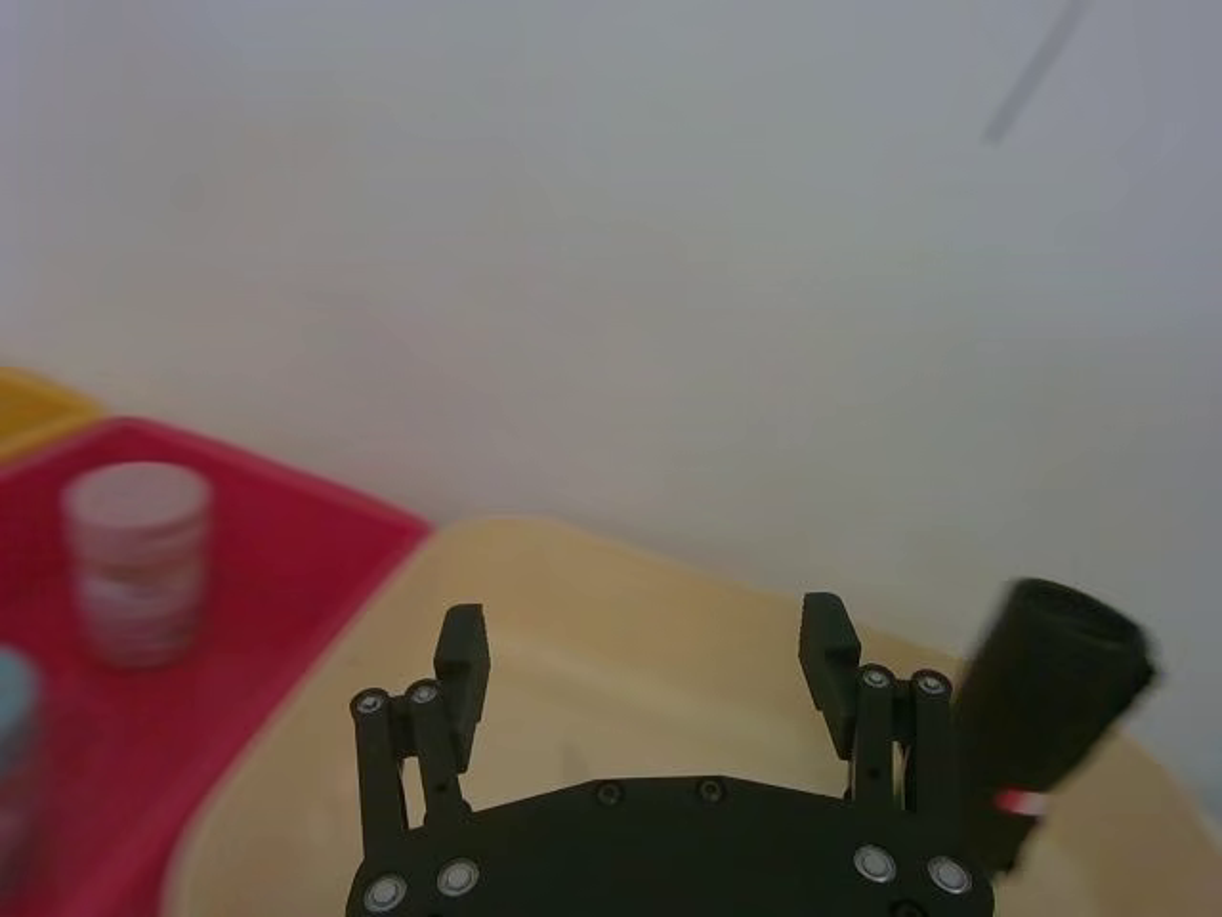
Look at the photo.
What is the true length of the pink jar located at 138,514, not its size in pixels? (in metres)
About 0.089 metres

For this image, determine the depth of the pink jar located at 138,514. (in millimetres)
About 297 millimetres

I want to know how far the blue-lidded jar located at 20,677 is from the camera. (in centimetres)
About 21.8 centimetres

